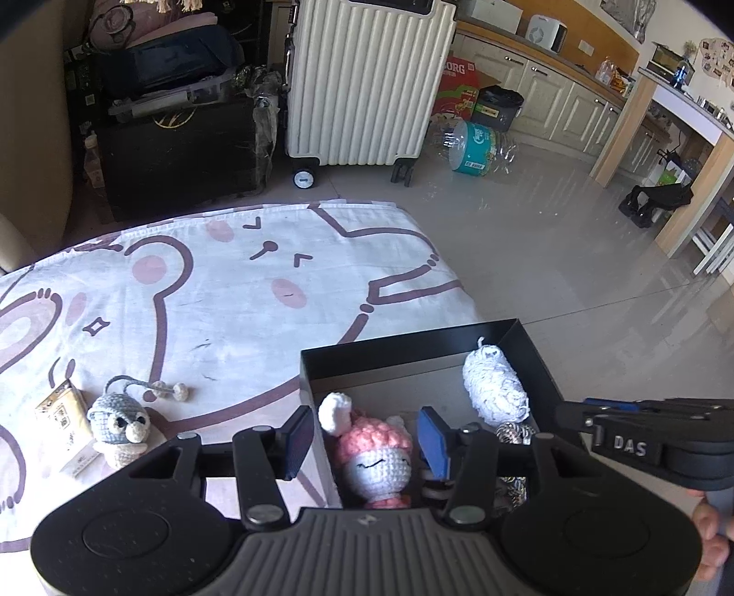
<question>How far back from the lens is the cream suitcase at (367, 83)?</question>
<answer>23.7 inches</answer>
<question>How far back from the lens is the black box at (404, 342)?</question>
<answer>10.5 inches</answer>
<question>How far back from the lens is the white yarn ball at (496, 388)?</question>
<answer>10.7 inches</answer>
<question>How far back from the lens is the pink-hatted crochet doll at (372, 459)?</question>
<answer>8.0 inches</answer>
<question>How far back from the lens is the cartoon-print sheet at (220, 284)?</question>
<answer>13.5 inches</answer>
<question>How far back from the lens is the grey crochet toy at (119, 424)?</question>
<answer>7.6 inches</answer>
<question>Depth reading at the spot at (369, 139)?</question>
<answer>28.7 inches</answer>
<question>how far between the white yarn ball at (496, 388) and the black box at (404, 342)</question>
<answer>3.5 inches</answer>
